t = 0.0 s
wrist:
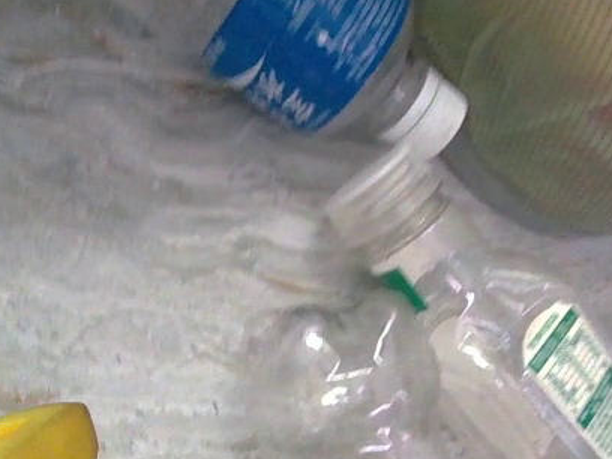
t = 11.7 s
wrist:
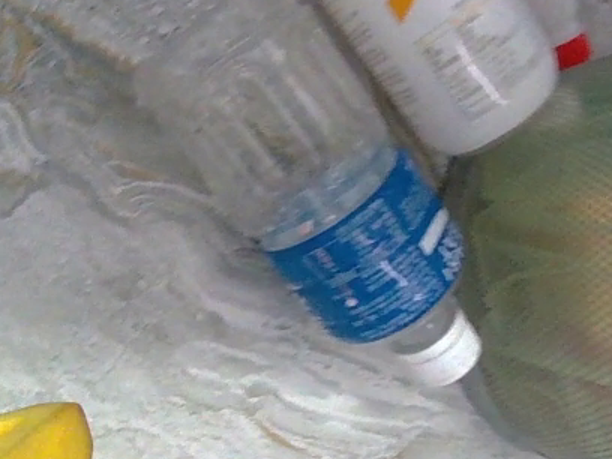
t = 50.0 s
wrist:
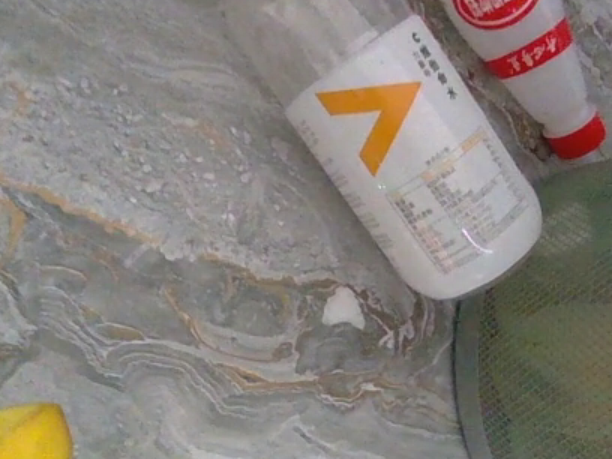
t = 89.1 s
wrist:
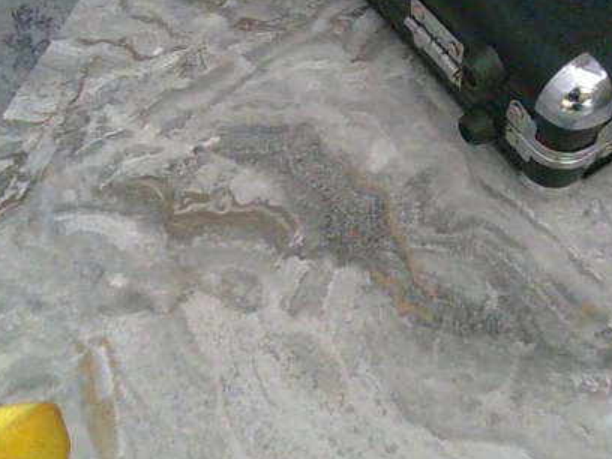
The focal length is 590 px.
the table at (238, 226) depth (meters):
0.23
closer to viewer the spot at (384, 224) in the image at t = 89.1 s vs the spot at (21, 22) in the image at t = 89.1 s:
spot at (384, 224) in the image at t = 89.1 s
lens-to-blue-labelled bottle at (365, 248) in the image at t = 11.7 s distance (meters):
0.19
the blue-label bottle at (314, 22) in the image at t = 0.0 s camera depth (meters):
0.17
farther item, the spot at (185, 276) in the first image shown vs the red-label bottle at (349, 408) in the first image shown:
spot at (185, 276) in the first image shown
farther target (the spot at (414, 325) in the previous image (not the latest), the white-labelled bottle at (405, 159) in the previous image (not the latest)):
spot at (414, 325) in the previous image (not the latest)
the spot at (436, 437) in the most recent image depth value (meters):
0.19
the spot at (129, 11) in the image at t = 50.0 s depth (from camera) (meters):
0.23
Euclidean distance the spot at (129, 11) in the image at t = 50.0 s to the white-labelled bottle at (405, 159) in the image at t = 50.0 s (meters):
0.12
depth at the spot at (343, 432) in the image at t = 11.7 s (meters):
0.25
